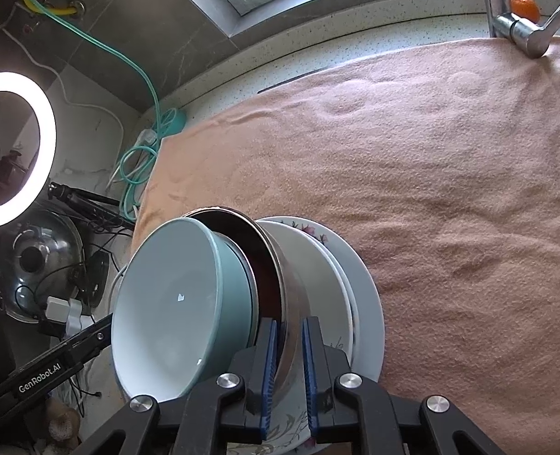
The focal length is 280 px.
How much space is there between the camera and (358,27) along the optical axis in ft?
1.288

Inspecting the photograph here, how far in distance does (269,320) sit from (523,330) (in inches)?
6.67

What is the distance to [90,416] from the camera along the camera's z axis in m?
0.410

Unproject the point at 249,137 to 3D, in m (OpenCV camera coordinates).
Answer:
(-0.041, -0.119, 0.359)

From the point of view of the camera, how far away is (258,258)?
0.479ft

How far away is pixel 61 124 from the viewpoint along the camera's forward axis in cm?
48.2

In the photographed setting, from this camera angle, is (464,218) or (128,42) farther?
(128,42)

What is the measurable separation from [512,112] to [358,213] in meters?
0.184

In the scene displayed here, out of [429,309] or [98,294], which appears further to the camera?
[98,294]

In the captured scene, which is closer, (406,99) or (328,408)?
(328,408)

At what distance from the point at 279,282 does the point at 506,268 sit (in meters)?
0.160

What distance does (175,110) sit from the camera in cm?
57.6

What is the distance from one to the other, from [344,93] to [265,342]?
294 mm

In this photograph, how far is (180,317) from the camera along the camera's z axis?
156 mm

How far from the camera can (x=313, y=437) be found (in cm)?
6.2

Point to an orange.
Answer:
(523, 5)

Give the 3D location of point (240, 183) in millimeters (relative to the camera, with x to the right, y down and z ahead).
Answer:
(-46, -52, 328)

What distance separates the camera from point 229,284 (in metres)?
0.122
